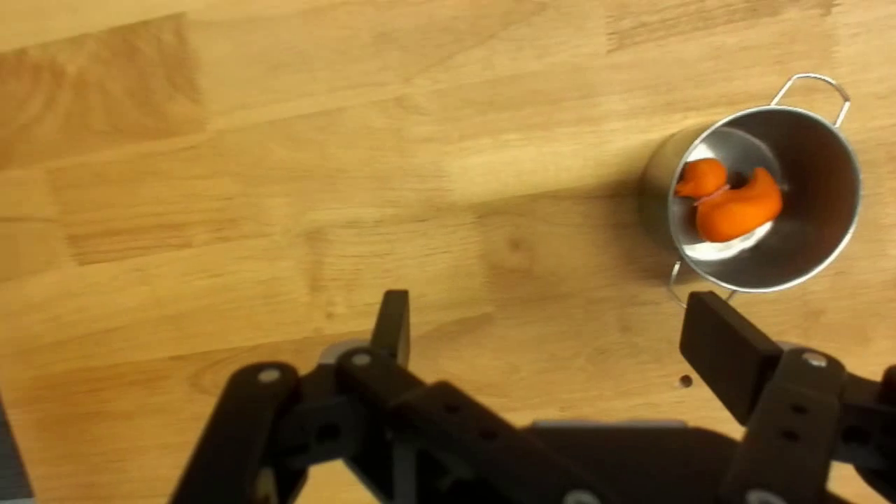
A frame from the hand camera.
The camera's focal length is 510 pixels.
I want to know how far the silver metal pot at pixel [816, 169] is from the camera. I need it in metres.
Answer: About 0.287 m.
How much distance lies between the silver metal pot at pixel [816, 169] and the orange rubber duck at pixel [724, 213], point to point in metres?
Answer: About 0.051 m.
